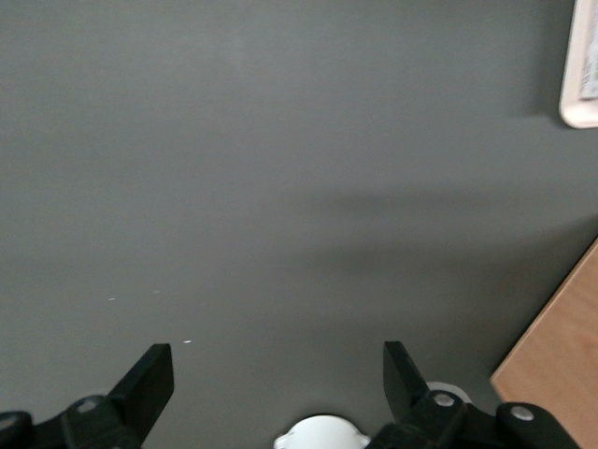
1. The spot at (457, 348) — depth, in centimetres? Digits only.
63.4
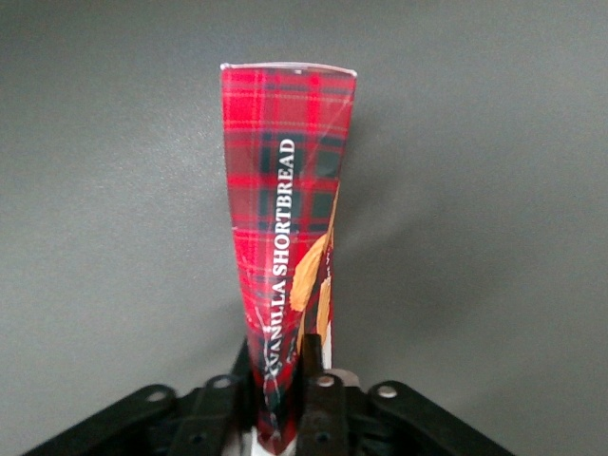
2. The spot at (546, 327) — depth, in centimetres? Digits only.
23.6
